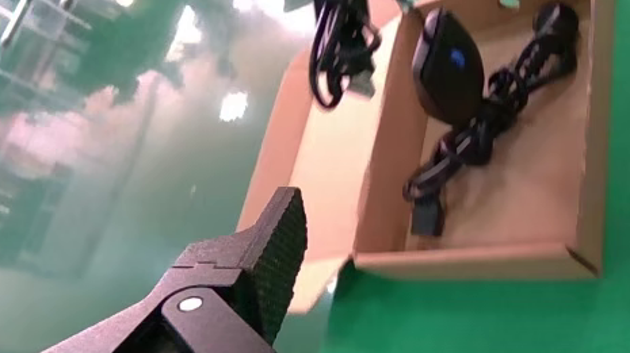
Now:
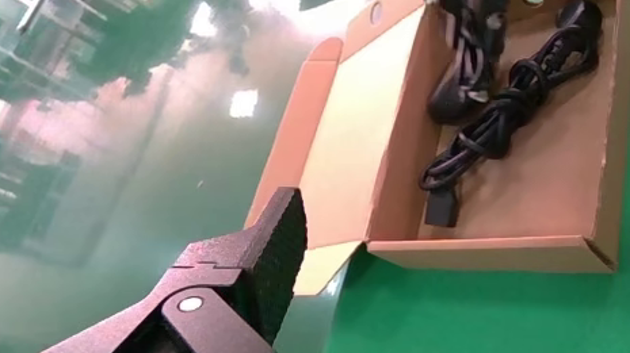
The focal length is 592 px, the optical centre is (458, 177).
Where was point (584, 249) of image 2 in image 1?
[567, 256]
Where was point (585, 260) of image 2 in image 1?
[569, 267]
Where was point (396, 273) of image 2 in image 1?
[384, 286]
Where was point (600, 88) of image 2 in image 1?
[578, 93]
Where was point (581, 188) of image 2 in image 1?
[564, 194]
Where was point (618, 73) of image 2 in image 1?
[595, 77]
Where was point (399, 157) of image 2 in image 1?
[382, 168]
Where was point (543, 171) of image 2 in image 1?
[526, 177]
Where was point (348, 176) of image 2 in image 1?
[334, 187]
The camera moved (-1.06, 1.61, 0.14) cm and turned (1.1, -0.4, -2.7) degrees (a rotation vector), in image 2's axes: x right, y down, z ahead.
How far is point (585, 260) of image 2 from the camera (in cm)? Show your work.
In image 1: (569, 267)
Lens distortion: small
With the camera's turn undone = (569, 267) rotated by (-1.1, 0.4, 2.7) degrees = (569, 284)
Parallax in y = 284 - 260 = 24 px
Pixels from centre = 284 - 177 = 107 px
Depth = (focal length * move down - pixels from centre * move ahead) / parallax = (592 * 1.61 - 107 * 0.14) / 24 = (953.12 - 14.98) / 24 = 938.14 / 24 = 39.1 cm
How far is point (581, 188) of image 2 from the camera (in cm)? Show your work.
In image 1: (564, 194)
Lens distortion: small
With the camera's turn undone = (564, 194) rotated by (-1.1, 0.4, 2.7) degrees = (567, 210)
Parallax in y = 210 - 188 = 22 px
Pixels from centre = 210 - 177 = 33 px
Depth = (focal length * move down - pixels from centre * move ahead) / parallax = (592 * 1.61 - 33 * 0.14) / 22 = (953.12 - 4.62) / 22 = 948.5 / 22 = 43.1 cm
